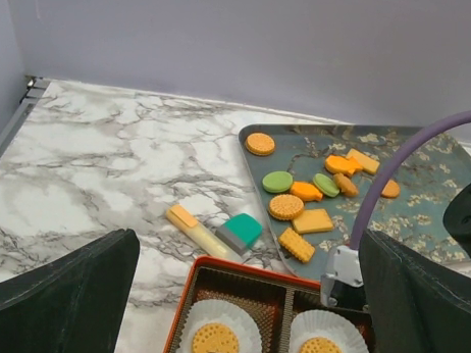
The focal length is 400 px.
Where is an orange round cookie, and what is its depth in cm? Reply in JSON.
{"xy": [213, 338], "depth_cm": 40.5}
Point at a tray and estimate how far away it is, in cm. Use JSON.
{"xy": [441, 168], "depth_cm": 73.0}
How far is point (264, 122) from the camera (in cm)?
72.1
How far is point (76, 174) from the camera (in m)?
0.537
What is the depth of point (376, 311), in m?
0.128
